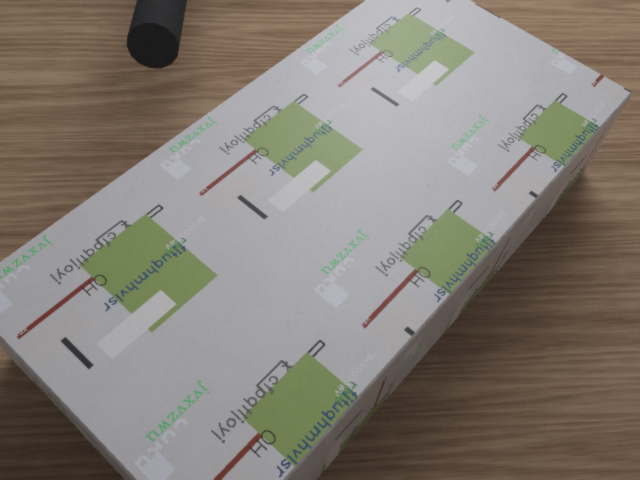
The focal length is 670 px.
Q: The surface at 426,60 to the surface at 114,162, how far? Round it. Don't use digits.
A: six inches
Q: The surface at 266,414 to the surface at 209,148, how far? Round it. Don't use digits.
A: four inches
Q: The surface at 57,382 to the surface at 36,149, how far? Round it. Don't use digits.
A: six inches
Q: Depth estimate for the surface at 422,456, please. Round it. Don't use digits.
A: ten inches
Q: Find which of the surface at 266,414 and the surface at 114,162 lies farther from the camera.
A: the surface at 114,162
